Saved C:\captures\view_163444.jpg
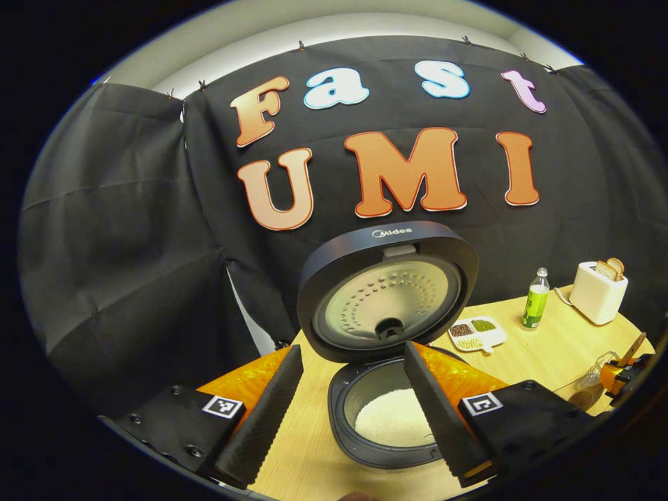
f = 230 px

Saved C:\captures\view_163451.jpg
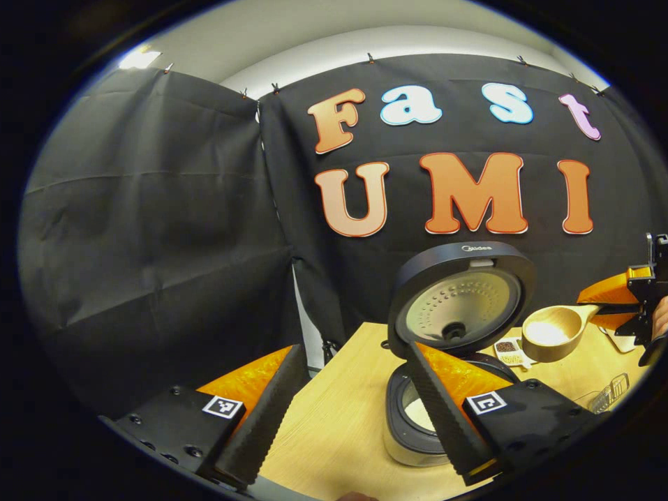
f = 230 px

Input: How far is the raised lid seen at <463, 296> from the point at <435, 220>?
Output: 50.3 cm
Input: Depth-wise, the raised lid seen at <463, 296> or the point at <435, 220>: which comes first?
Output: The raised lid seen at <463, 296>
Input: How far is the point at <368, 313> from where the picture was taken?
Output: 102.0 cm
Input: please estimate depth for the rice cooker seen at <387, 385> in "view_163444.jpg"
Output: 32.1 cm
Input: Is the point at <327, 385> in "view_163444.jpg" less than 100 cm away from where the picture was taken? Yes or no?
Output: Yes
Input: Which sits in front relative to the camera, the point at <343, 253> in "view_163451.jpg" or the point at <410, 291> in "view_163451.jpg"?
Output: The point at <410, 291> in "view_163451.jpg"
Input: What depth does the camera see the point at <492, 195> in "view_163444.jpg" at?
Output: 55.3 cm
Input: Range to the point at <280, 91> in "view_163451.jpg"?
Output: 94.4 cm
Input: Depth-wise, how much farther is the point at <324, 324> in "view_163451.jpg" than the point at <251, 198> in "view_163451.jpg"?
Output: 25.7 cm
